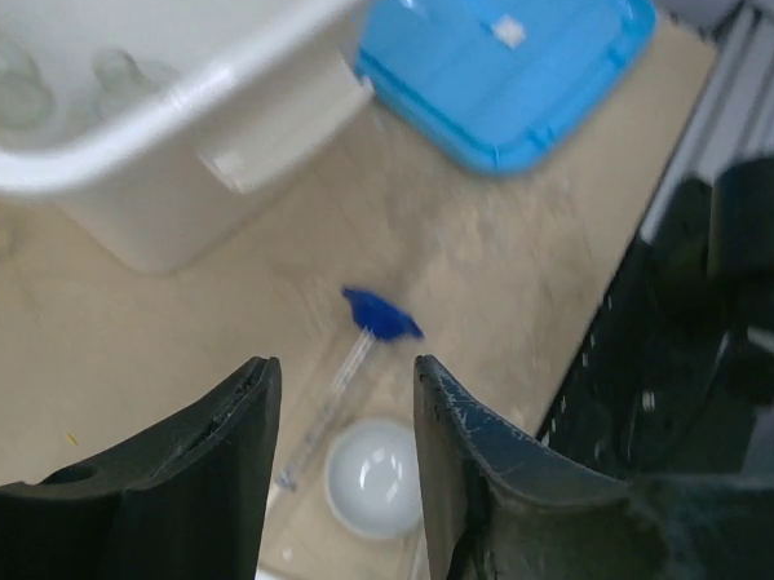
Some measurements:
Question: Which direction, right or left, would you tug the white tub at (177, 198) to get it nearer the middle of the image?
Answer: right

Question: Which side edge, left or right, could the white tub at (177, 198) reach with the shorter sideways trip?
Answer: left

